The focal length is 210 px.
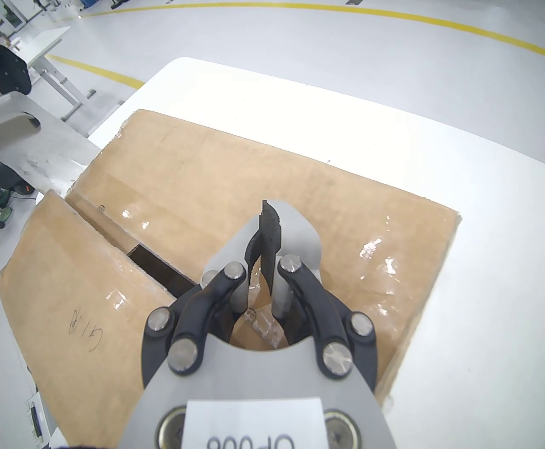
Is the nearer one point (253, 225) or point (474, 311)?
point (253, 225)

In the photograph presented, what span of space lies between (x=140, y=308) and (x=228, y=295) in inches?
3.17

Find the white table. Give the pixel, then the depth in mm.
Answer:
(383, 140), 314 mm

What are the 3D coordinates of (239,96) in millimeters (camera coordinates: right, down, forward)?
(-55, -268, 447)

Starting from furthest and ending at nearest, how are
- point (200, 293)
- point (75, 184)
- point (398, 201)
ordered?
point (75, 184)
point (398, 201)
point (200, 293)

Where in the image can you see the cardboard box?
(237,169)

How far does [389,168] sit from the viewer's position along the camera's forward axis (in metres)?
0.294

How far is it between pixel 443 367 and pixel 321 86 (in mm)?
1444

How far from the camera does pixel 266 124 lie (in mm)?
393

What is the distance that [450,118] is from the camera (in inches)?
37.53

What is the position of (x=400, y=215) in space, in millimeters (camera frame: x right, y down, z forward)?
(75, -1, 110)

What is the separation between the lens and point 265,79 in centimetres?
45.0

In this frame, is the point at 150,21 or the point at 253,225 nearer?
the point at 253,225

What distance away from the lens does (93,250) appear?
0.151 m

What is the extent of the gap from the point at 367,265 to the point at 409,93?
4.653 feet

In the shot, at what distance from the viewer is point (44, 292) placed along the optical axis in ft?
0.492

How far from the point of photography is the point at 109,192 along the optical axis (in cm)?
17.8

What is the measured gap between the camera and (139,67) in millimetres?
1944

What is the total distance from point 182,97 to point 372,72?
1.250 m
